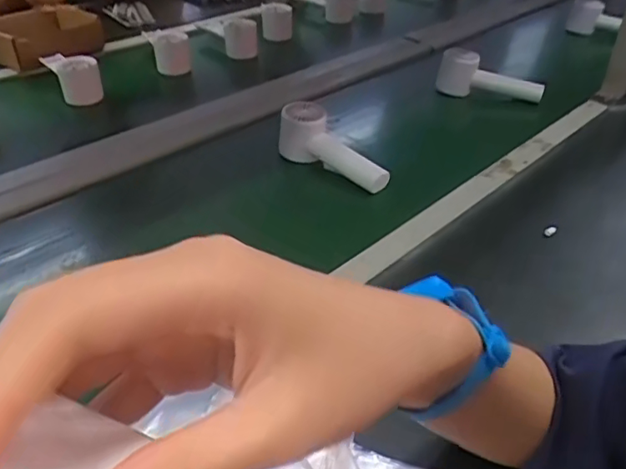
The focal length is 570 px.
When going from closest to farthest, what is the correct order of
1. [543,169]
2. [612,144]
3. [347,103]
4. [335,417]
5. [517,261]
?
[335,417] < [517,261] < [543,169] < [612,144] < [347,103]

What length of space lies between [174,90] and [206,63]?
15.9cm

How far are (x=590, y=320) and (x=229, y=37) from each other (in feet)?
2.329

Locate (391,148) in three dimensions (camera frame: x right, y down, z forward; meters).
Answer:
(0.147, -0.163, 1.070)

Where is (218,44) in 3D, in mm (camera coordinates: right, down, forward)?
(-167, -335, 1001)

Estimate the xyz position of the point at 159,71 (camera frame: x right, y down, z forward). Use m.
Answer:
(-0.249, -0.264, 0.916)

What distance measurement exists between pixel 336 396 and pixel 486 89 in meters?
0.783

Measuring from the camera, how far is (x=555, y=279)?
53.5 centimetres

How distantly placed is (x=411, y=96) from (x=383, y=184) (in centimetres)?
33.8

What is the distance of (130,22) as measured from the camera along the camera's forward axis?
1.058m

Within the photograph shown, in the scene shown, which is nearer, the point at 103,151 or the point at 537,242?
the point at 537,242

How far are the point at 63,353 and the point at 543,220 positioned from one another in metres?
0.552

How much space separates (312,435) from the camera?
15.4cm

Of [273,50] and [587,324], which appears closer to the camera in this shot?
[587,324]

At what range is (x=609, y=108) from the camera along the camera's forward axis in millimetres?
814

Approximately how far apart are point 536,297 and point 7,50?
0.832m

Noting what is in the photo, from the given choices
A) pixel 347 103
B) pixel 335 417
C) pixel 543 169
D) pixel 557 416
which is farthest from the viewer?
pixel 347 103

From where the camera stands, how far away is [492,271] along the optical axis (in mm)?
524

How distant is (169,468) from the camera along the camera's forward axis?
0.137m

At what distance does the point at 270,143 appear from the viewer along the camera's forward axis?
686 millimetres

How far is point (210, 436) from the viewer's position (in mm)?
144

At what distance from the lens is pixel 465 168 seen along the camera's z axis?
1069 mm

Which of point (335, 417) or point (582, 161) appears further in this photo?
point (582, 161)
